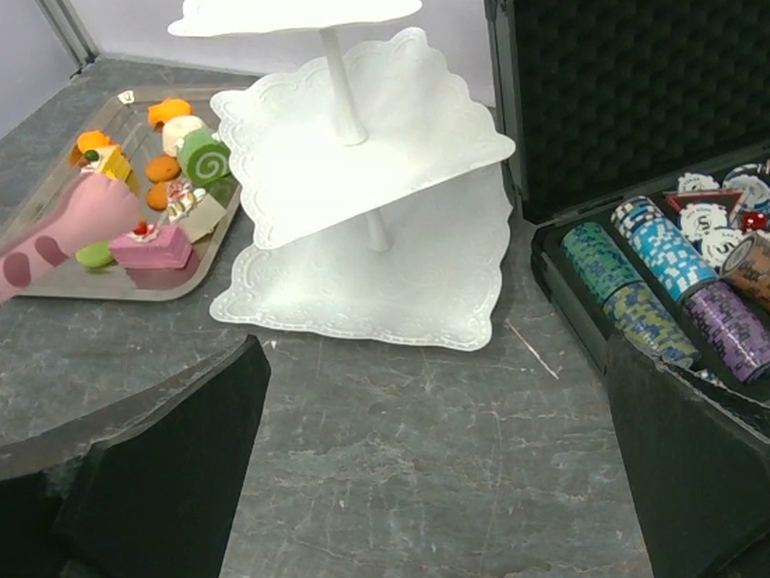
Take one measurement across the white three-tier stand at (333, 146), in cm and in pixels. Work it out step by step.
True span: about 22.1 cm
Edges: (229, 146), (513, 146)
Apparent span = 513 - 229 = 284 px
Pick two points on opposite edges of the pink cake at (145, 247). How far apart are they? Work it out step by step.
True span: about 7.3 cm
Edges: (109, 247), (190, 247)
Apparent span = 190 - 109 = 81 px
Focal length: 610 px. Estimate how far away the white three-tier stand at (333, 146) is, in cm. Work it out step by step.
Depth = focal length * true span / apparent span = 610 * 22.1 / 284 = 47.5 cm
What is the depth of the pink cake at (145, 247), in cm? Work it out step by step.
Depth = focal length * true span / apparent span = 610 * 7.3 / 81 = 55.0 cm
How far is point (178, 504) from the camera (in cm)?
9.9
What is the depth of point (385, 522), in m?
0.416
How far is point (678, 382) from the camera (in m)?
0.107
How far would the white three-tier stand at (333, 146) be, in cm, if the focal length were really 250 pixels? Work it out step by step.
Depth = focal length * true span / apparent span = 250 * 22.1 / 284 = 19.5 cm
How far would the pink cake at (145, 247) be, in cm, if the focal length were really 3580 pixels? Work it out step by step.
Depth = focal length * true span / apparent span = 3580 * 7.3 / 81 = 322.6 cm
